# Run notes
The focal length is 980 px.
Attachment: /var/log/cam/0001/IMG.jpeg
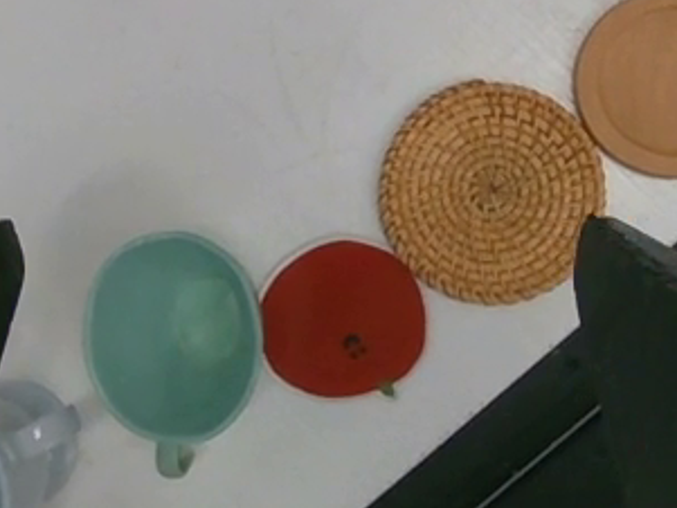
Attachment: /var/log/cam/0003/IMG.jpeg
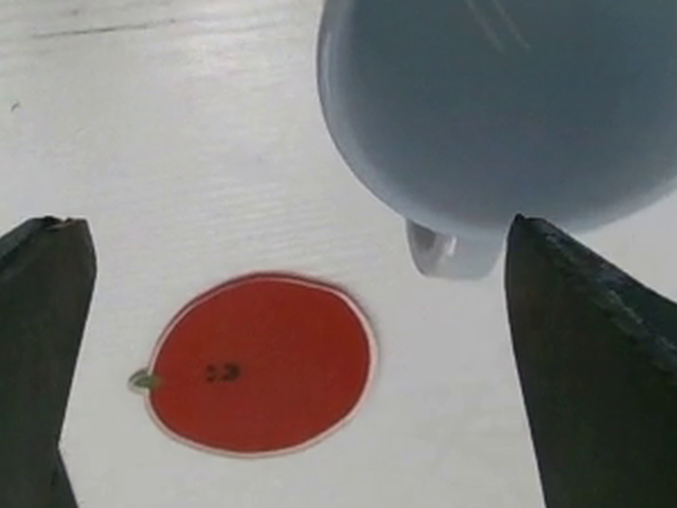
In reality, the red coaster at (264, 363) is 9 centimeters wide.
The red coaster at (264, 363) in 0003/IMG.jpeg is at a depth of 34 centimeters.
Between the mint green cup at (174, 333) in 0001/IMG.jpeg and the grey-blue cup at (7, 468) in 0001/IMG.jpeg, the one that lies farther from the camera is the mint green cup.
